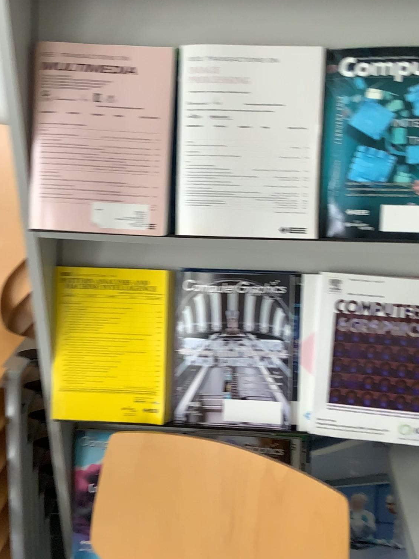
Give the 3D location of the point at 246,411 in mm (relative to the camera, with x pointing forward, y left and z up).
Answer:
(1064, -64, -233)

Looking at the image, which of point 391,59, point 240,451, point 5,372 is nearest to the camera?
point 391,59

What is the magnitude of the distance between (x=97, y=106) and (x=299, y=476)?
2.09 ft

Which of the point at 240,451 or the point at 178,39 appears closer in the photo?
the point at 178,39

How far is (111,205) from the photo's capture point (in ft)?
2.88

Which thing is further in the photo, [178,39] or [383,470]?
[383,470]

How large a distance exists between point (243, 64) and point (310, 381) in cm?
54

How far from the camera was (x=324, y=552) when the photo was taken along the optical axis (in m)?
0.93

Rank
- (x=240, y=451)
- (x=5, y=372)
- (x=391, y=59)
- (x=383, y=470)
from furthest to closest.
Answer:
1. (x=383, y=470)
2. (x=5, y=372)
3. (x=240, y=451)
4. (x=391, y=59)

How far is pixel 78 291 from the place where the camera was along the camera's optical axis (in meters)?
1.04

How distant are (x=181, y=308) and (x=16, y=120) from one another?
0.41m

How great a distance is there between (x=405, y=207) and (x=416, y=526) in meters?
0.50

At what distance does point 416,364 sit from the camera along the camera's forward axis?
40.5 inches

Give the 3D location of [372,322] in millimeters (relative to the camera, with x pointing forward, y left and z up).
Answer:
(1030, -277, -73)

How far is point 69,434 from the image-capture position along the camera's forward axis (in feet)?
3.88

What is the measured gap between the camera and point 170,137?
87 cm

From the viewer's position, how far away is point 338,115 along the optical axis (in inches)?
34.3

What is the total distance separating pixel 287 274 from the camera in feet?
3.40

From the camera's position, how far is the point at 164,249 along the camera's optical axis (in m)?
1.06

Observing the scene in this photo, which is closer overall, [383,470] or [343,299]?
[343,299]

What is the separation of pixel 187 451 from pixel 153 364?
157mm

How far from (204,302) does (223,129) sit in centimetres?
32

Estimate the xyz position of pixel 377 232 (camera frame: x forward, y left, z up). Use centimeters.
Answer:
(88, -25, 7)
